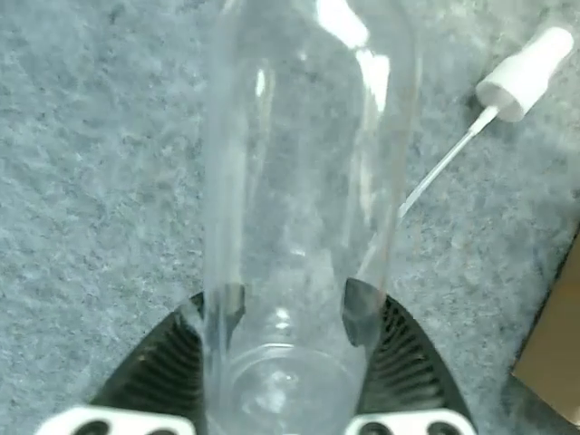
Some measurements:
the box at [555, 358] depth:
6.8 in
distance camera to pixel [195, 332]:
3.9 in
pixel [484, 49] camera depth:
7.1 in
